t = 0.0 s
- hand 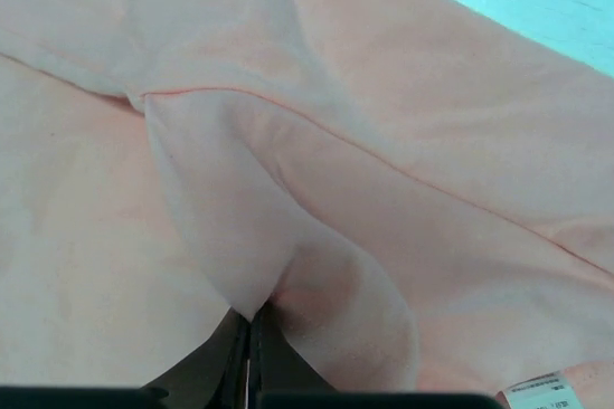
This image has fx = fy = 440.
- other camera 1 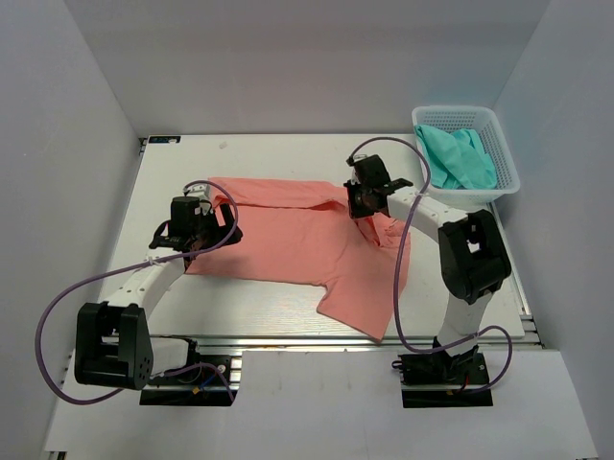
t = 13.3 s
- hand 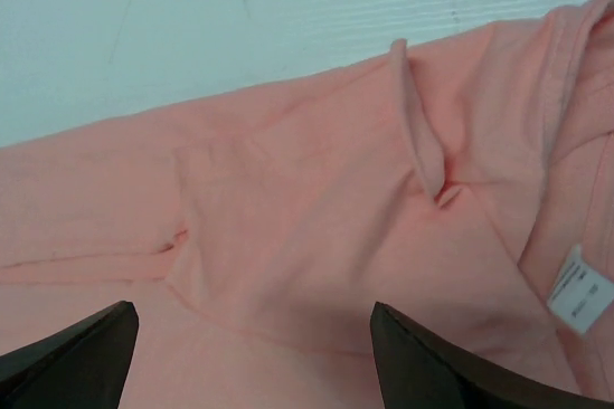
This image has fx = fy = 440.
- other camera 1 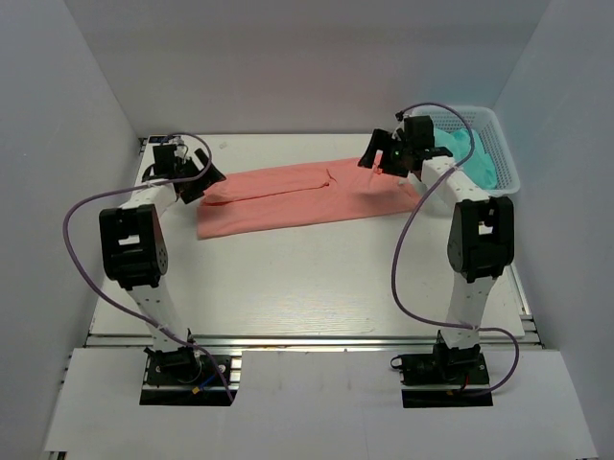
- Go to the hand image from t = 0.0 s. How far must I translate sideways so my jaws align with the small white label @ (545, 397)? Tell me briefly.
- About 10.8 centimeters right.
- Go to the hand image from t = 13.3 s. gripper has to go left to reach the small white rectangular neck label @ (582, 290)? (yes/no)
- No
